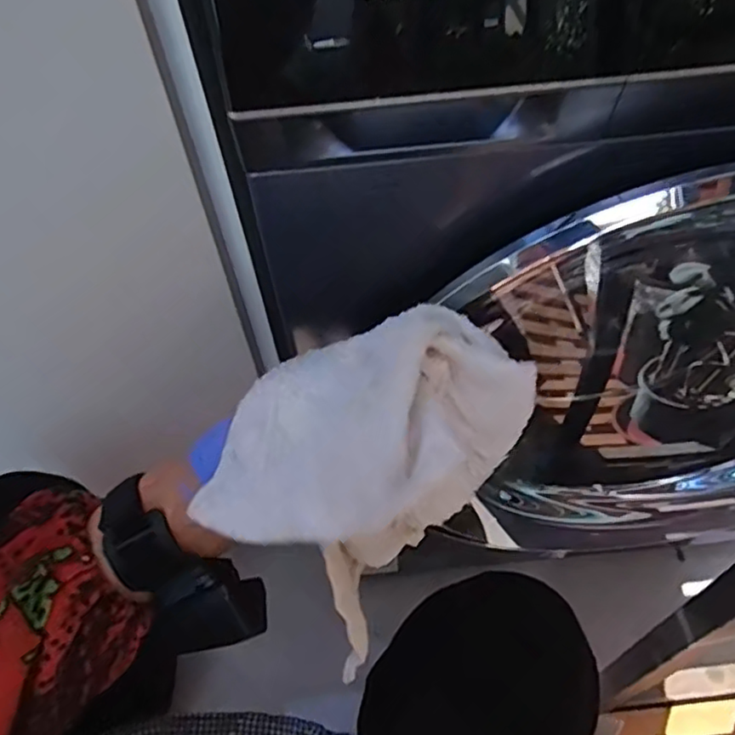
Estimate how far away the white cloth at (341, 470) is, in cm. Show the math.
Opposite edges: (535, 390), (342, 672)
Real size ~ 17.4 cm
Size in the image = sqrt((535 - 342)**2 + (672 - 390)**2) = 342 px
Focal length ~ 620 px
Distance from the camera = focal length * real size / size in the image = 620 * 17.4 / 342 = 31.5 cm
